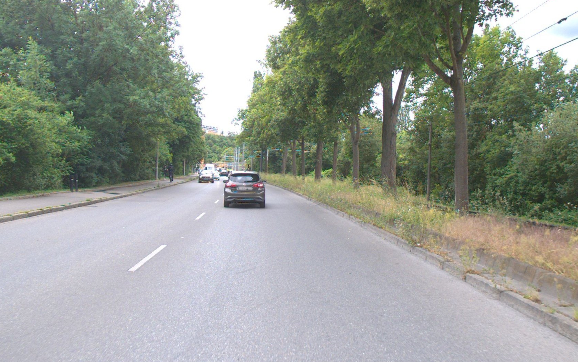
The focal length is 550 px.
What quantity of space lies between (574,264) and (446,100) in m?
47.7

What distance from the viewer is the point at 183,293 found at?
22.5 feet

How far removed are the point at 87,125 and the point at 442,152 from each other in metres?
31.9

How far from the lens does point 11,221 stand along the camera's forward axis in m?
15.4

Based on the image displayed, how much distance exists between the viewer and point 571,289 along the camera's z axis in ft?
20.7

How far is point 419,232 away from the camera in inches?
441

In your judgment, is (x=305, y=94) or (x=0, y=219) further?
(x=305, y=94)

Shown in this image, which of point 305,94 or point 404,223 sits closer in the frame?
point 404,223

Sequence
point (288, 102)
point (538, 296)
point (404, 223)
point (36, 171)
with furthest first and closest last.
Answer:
point (36, 171) > point (288, 102) > point (404, 223) > point (538, 296)

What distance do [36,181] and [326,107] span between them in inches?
567

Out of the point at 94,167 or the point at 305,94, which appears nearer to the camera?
the point at 305,94

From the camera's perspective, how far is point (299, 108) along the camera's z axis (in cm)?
2499

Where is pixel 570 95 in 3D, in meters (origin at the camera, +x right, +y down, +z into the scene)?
(20.75, -6.03, 40.63)

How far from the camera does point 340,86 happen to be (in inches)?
919

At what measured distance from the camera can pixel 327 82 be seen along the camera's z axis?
72.3 feet

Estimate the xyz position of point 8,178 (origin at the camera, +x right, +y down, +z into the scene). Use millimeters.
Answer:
(-12779, -86, 25392)

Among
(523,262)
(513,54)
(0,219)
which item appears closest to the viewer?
(523,262)

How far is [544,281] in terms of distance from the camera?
689 cm

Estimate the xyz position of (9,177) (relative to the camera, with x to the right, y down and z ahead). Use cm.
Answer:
(-1367, -18, 2727)

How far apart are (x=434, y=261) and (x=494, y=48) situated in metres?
40.5

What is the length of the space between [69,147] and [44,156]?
5.17 m

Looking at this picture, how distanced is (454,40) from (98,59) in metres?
23.9

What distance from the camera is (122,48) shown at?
3414 cm
